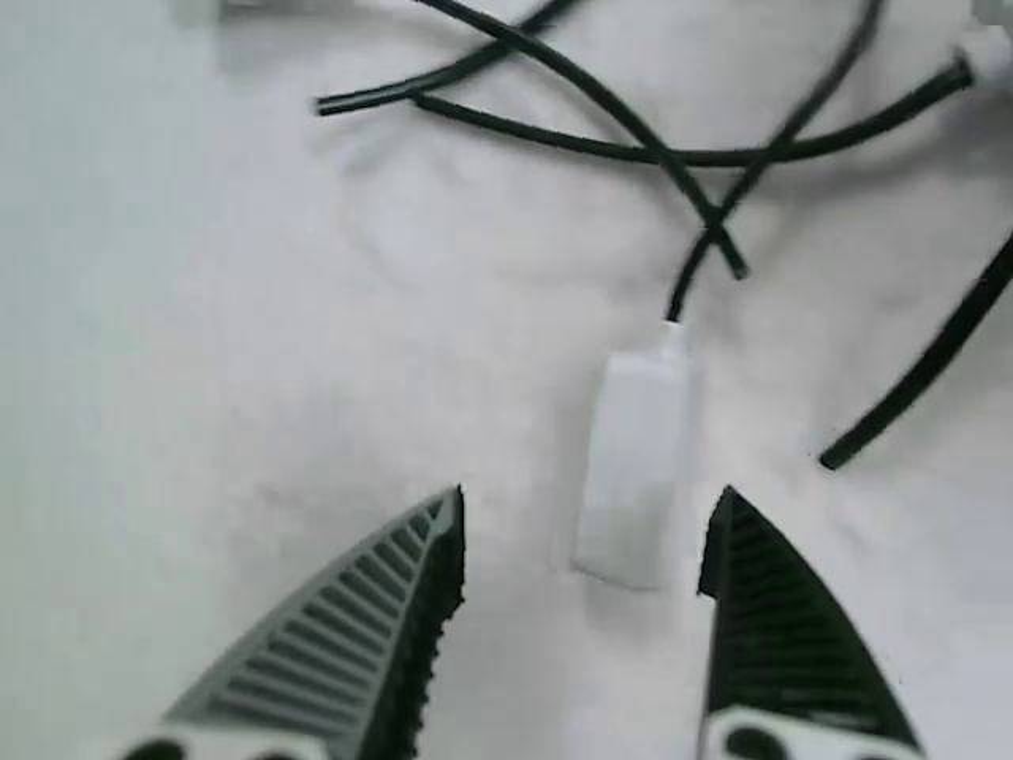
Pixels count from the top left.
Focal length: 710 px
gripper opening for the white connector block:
2.4 centimeters
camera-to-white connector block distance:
16.7 centimeters
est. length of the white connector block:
6.3 centimeters
